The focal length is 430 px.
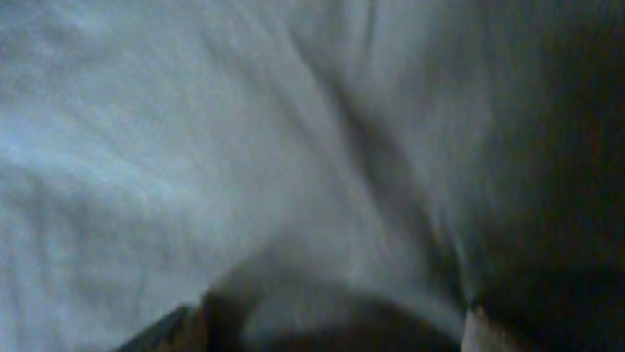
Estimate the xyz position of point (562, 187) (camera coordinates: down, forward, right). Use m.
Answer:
(0.002, 0.083, 0.050)

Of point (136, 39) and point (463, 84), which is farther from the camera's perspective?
point (136, 39)

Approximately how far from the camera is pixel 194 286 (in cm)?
10.8

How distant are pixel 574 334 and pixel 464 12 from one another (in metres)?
0.071

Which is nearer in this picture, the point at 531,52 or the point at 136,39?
the point at 531,52

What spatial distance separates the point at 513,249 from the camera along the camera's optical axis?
0.089 meters

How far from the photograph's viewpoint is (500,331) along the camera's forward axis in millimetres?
78

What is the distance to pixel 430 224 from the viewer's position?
96mm

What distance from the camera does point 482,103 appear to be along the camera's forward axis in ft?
0.287

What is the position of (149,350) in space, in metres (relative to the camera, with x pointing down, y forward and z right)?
(0.029, 0.072, -0.027)

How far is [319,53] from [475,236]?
0.179 ft

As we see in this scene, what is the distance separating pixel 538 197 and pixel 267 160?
0.202ft

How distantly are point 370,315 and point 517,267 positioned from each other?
3.5 centimetres

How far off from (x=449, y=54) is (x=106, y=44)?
0.302ft

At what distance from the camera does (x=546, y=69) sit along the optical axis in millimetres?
82

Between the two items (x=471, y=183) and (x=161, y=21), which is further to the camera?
(x=161, y=21)

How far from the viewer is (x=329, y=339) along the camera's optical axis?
102mm

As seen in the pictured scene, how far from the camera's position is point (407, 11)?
0.091 m

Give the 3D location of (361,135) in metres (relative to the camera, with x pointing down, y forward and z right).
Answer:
(-0.009, 0.099, 0.012)

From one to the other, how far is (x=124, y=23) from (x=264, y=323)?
89mm

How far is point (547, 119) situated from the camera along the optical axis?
83 mm
